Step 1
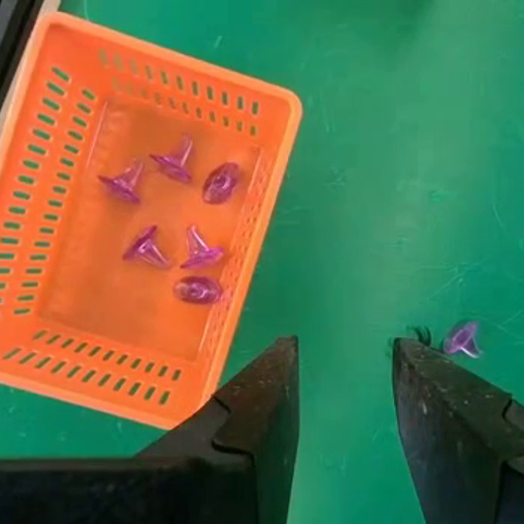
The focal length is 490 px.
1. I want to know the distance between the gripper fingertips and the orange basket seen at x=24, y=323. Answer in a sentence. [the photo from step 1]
The separation between the fingertips and the orange basket seen at x=24, y=323 measures 0.194 m.
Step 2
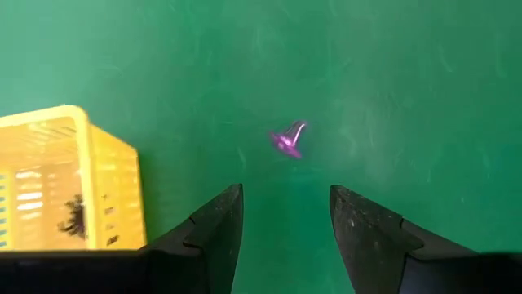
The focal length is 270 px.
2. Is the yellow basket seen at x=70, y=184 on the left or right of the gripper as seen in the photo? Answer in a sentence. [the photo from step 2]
To bring the tool in line with the yellow basket seen at x=70, y=184, nudge it left.
